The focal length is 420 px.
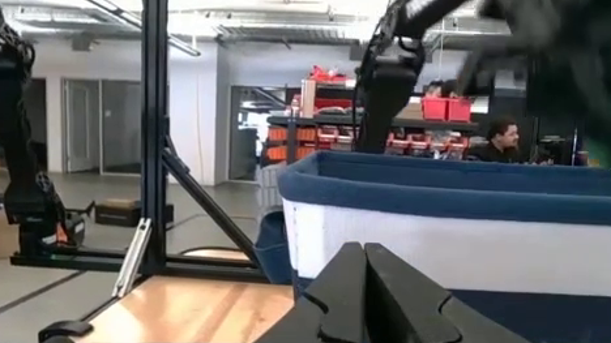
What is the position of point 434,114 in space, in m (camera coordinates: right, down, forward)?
(0.690, -0.306, 2.250)

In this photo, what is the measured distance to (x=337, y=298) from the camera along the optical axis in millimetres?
72

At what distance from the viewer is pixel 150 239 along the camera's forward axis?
77.4cm

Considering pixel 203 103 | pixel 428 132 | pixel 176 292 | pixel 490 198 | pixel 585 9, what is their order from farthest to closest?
pixel 203 103, pixel 428 132, pixel 176 292, pixel 585 9, pixel 490 198

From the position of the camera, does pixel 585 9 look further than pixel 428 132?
No

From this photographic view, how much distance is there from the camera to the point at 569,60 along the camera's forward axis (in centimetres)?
28.2

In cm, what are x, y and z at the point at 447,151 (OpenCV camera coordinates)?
(76.5, -10.4, 225.6)

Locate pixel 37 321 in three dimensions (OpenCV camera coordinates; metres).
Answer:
(-1.484, 0.832, 2.336)

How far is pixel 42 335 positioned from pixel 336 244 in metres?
0.555

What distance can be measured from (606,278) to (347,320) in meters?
0.132

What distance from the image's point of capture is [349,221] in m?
0.154

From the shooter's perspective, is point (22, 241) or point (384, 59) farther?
point (22, 241)

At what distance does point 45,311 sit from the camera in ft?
8.088

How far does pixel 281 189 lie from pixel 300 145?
253.1 cm

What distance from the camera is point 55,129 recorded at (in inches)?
193.81

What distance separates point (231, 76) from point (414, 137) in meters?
2.958

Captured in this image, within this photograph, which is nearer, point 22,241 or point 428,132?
point 22,241

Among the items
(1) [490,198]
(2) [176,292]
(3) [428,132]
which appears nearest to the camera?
(1) [490,198]

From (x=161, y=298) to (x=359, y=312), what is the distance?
683mm

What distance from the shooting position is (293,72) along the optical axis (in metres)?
4.767

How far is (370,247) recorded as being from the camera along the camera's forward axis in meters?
0.100

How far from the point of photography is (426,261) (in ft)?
0.496

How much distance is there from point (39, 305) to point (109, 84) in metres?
3.061
